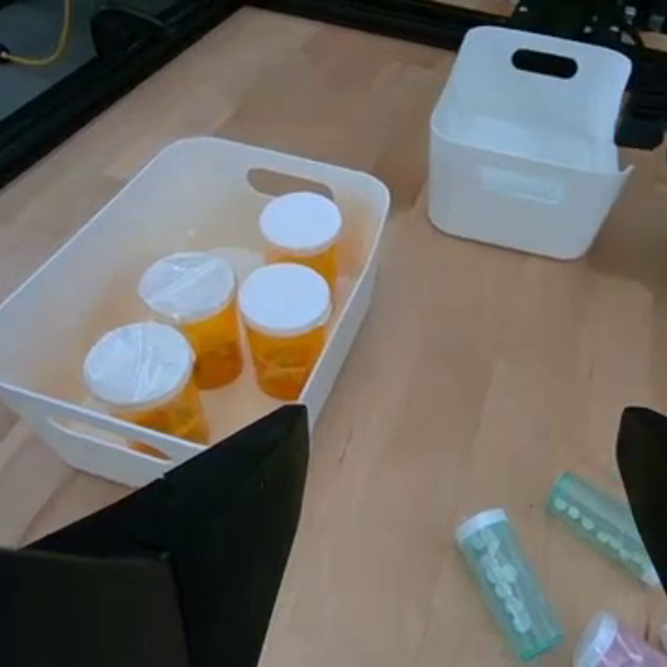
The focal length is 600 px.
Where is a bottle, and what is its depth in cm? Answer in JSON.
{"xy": [136, 371], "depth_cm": 25.7}
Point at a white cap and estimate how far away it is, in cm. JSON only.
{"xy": [284, 297], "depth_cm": 29.6}
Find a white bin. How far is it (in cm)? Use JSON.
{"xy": [527, 175], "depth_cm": 39.8}
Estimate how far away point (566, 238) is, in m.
0.43
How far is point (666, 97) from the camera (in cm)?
40.3
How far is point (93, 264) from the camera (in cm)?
30.6
